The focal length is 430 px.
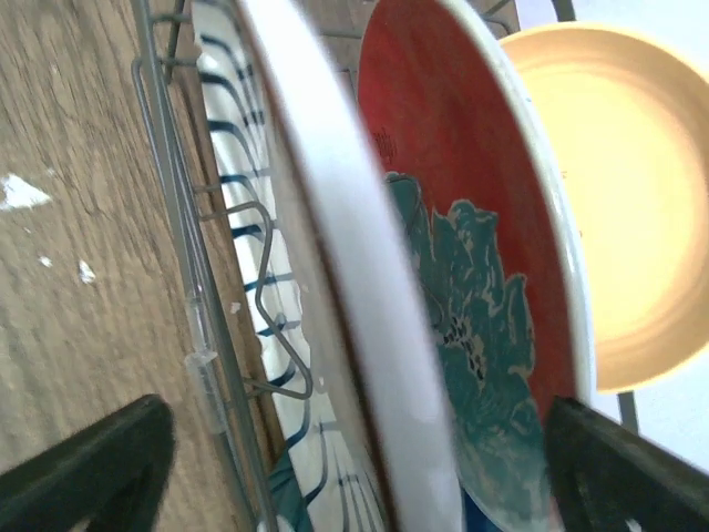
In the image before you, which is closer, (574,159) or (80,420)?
(80,420)

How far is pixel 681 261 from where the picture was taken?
0.20 metres

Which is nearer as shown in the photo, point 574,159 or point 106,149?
point 106,149

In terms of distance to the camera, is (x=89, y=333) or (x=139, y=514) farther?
(x=89, y=333)

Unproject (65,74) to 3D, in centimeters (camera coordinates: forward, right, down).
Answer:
(19.6, -13.1, -8.7)

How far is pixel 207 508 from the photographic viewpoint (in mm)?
225

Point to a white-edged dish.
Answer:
(332, 222)

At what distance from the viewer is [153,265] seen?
0.21m

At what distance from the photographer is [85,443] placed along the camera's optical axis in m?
0.07

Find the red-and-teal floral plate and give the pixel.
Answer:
(465, 277)

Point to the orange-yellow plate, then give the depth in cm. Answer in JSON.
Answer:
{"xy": [620, 200], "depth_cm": 21.9}

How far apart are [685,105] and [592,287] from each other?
0.10m

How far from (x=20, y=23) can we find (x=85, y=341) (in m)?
0.14

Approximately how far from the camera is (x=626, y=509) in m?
0.07

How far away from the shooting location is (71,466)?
6.3 cm

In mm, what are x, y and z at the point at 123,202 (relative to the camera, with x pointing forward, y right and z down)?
(208, -111, -31)

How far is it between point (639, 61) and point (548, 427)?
0.18 meters

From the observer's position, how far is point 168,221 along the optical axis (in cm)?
21.9

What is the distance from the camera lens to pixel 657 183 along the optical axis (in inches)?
8.03

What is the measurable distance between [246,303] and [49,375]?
96 millimetres
